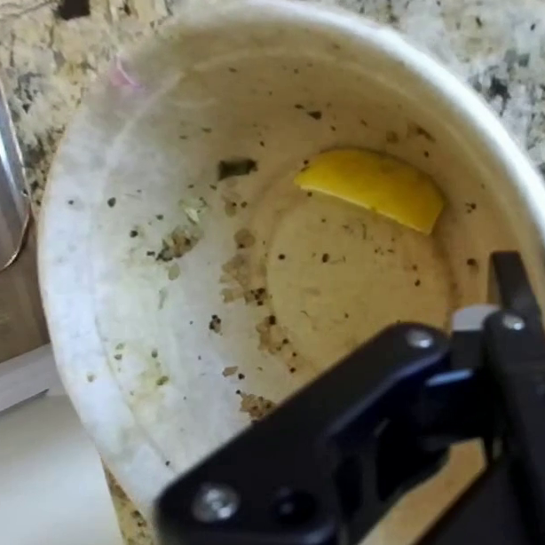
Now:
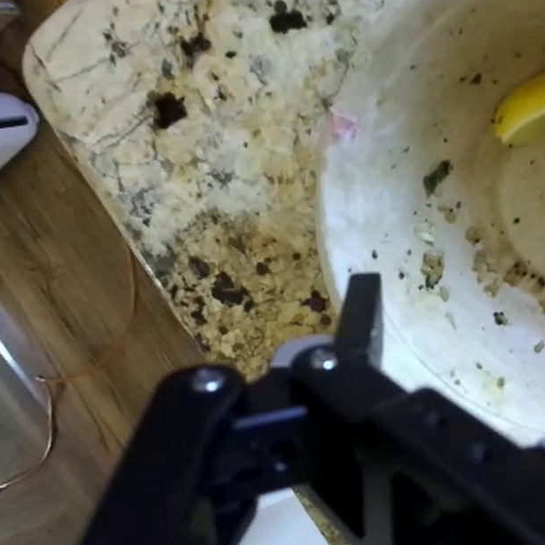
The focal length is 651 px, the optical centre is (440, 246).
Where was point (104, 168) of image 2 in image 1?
[1, 35]
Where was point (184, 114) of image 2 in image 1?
[87, 12]
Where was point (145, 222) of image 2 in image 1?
[24, 107]
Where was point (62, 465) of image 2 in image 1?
[20, 279]
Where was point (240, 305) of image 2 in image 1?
hidden
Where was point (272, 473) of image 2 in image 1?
on the gripper
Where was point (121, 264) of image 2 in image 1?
hidden
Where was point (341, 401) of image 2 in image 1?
on the gripper
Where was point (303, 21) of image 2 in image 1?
out of view
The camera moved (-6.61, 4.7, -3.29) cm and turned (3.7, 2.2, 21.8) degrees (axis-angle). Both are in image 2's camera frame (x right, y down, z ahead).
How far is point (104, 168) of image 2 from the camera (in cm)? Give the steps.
Same point in image 1: (1, 35)
Lens distortion: small
Corrected for the turn = (1, 35) rotated by (-3.7, -2.2, -21.8) degrees = (-72, 259)
Parallax in x = -72 - 104 = -176 px
Pixels from centre = -72 - 440 = -512 px
Depth = (focal length · move right - pixels from centre · move ahead) / parallax = (651 · (-6.61) - (-512) · (-3.29)) / (-176) = (-4303.11 - 1684.48) / (-176) = -5987.59 / (-176) = 34.0 cm
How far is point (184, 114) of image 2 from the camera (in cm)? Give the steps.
Same point in image 1: (87, 12)
Lens distortion: small
Corrected for the turn = (87, 12) rotated by (-3.7, -2.2, -21.8) degrees = (5, 205)
Parallax in x = 5 - 184 = -179 px
Pixels from centre = 5 - 440 = -435 px
Depth = (focal length · move right - pixels from centre · move ahead) / parallax = (651 · (-6.61) - (-435) · (-3.29)) / (-179) = (-4303.11 - 1431.15) / (-179) = -5734.26 / (-179) = 32.0 cm
